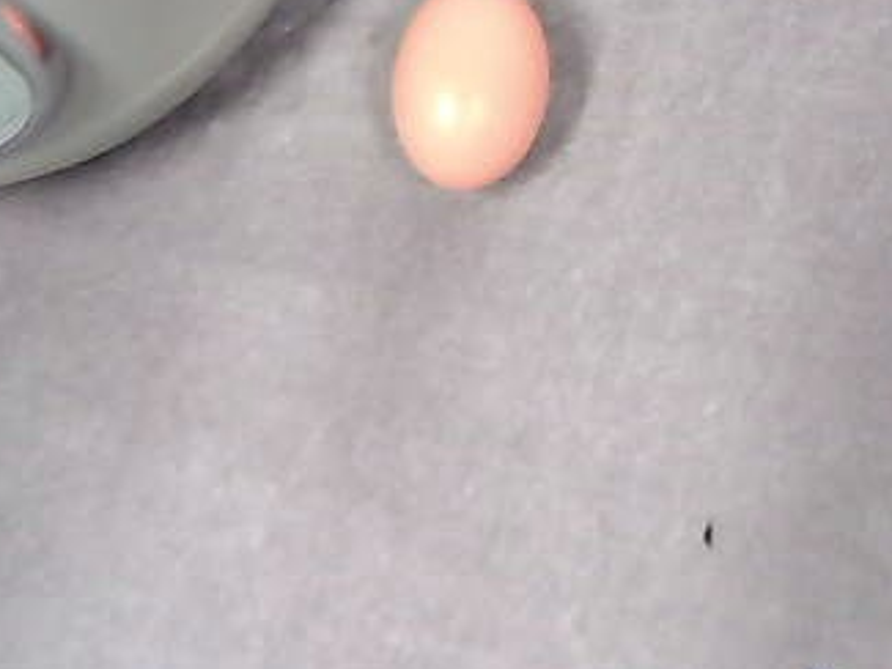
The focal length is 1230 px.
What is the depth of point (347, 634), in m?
0.34
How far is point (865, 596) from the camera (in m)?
0.31
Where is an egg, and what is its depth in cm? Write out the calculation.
Pixel: (470, 61)
Endpoints: (393, 82), (547, 82)
Size in the image = 547 - 393 = 154 px
Real size ~ 4.2 cm
Depth = focal length * real size / size in the image = 1230 * 4.2 / 154 = 33.5 cm
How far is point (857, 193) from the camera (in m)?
0.33
